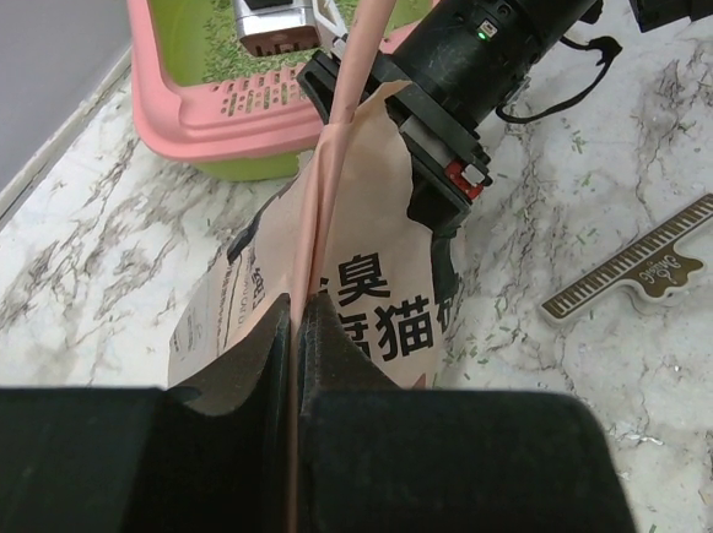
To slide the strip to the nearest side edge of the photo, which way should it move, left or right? right
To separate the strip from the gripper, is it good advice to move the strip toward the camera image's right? yes
